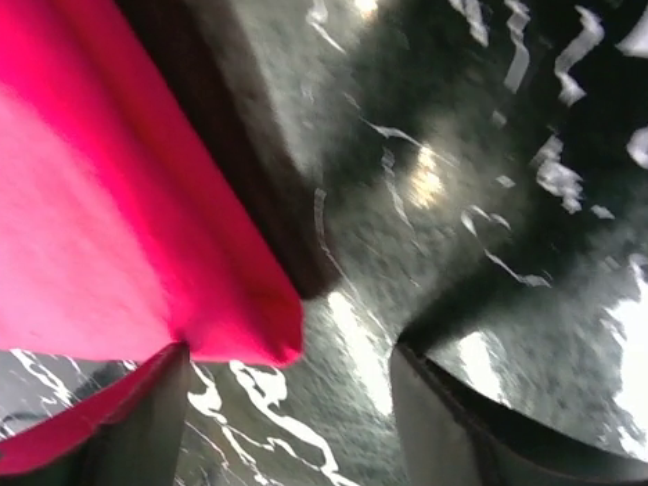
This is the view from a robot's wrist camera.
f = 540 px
### Out of point (63, 39) and point (193, 355), which is closer in?
Point (63, 39) is the nearer one.

### how far away is point (139, 195) from the camera in this shot
Somewhere near 12 centimetres.

### I'd like to know the distance between point (585, 389) and point (479, 283).
Close to 4 centimetres.

### Between point (585, 389) and point (297, 421), which is further from where the shot was taken?
Point (297, 421) sits farther back.

### What's the distance to point (402, 172) from the camera position?
I'd estimate 11 centimetres.

### How far away does point (479, 283) sit from the point where this was shot?
Somewhere near 12 centimetres.

### Estimate how far point (139, 195) lies from point (402, 172) in the physical scene.
About 6 centimetres apart.

